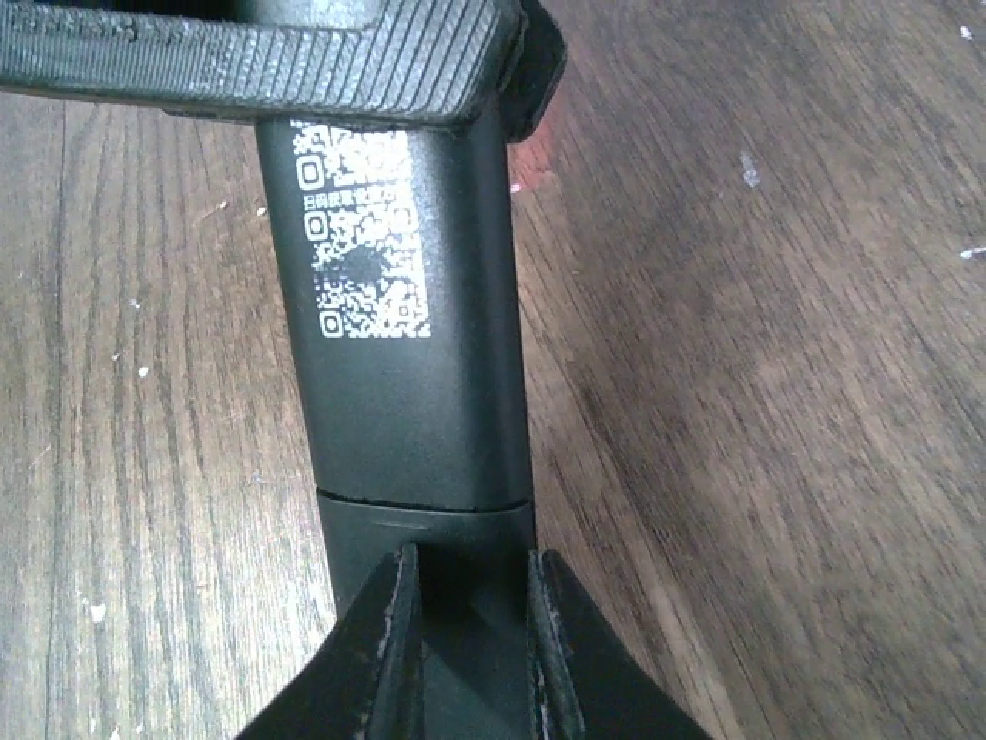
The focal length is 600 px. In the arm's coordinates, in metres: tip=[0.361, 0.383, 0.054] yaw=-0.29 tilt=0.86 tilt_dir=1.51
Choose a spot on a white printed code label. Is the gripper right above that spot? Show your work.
White printed code label: at (355, 176)
Going straight down, the gripper lands at: (500, 587)
Gap right in the image ≈ -0.009 m
Gap up in the image ≈ 0.051 m
Image right, in the arm's axes = (cos(yaw), sin(yaw)) = (cos(-0.29), sin(-0.29)) = (0.958, -0.286)
Image up, in the arm's axes = (-sin(yaw), cos(yaw)) = (0.286, 0.958)
Move = gap right · image right + gap up · image up = -0.009 · (0.958, -0.286) + 0.051 · (0.286, 0.958) = (0.006, 0.051) m
Goal = tip + move = (0.361, 0.383) + (0.006, 0.051) = (0.367, 0.434) m
Distance to move = √(0.006² + 0.051²) = 0.051 m
Lined up (within 0.02 m)? 0.051 ≥ 0.02, so no
